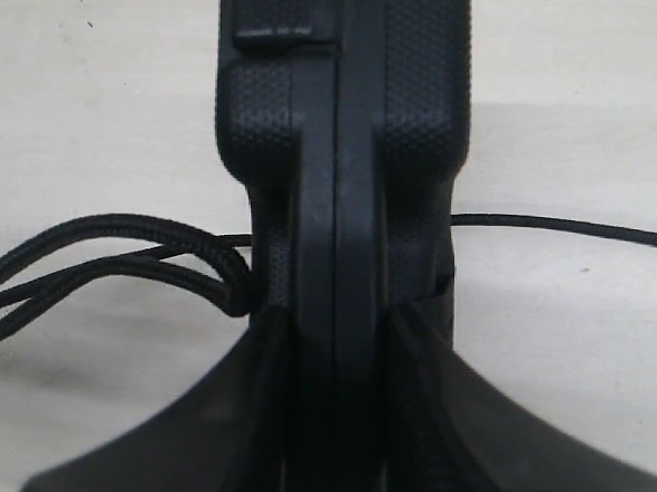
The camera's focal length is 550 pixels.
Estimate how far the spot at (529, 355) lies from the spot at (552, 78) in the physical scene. That's roughly 15.9 cm.
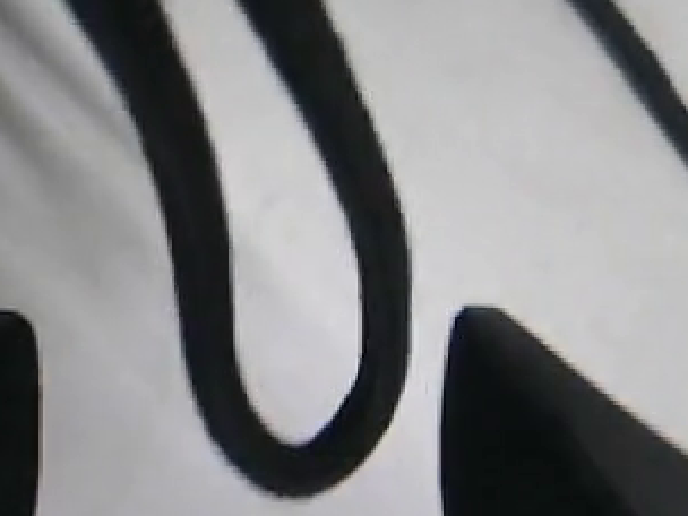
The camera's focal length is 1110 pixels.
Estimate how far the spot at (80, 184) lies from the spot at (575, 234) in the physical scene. That's roughly 12.0 cm.
